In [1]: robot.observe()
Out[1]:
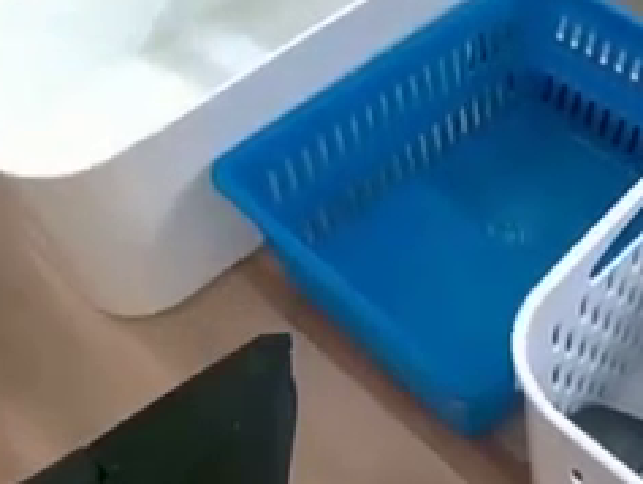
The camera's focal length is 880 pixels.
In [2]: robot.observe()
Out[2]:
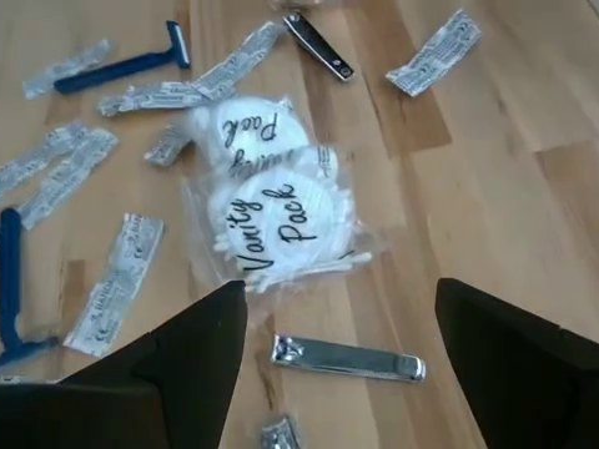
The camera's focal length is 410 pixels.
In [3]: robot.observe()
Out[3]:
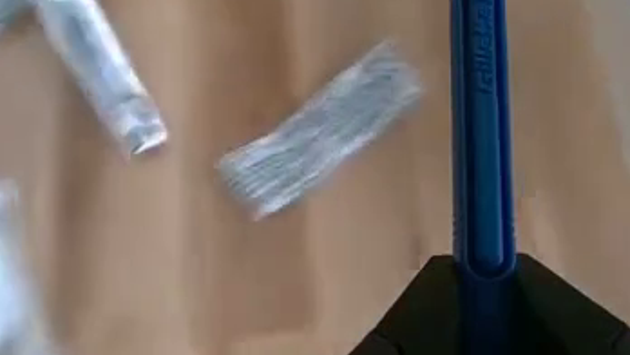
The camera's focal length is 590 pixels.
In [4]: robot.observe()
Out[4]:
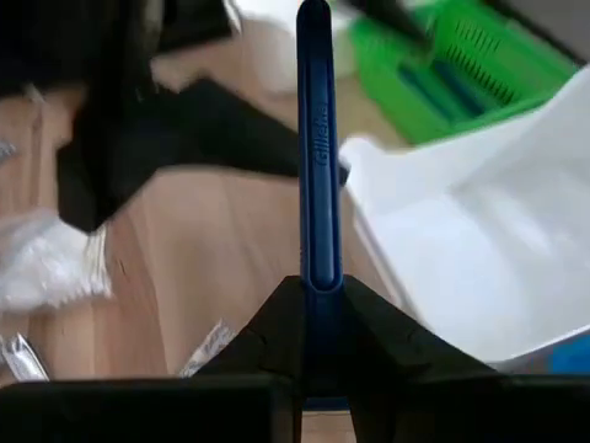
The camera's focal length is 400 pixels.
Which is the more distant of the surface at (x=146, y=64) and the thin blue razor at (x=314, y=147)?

I think the surface at (x=146, y=64).

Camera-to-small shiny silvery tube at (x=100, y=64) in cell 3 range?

Around 0.238 m.

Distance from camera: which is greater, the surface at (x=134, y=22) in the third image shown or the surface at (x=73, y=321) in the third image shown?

The surface at (x=134, y=22) in the third image shown is farther.

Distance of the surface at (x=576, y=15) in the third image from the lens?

Maybe 0.261 m.

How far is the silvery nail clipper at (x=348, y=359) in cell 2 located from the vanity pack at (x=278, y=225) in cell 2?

My estimate is 0.079 m.

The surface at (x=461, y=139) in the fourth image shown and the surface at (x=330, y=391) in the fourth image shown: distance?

About 0.218 m apart.

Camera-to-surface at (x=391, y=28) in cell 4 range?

Roughly 0.105 m from the viewpoint.

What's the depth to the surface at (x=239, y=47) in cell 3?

About 0.251 m from the camera.

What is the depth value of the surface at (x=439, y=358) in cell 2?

Looks like 0.205 m.

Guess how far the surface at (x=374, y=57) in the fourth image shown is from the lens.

Maybe 0.326 m.

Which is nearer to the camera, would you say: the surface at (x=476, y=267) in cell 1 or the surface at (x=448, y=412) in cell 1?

the surface at (x=448, y=412) in cell 1

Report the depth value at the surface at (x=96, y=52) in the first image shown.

Around 0.384 m.

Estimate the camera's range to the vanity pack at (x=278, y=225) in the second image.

Its depth is about 0.216 m.

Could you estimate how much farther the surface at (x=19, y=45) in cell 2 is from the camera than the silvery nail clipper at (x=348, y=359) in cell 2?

0.179 m.

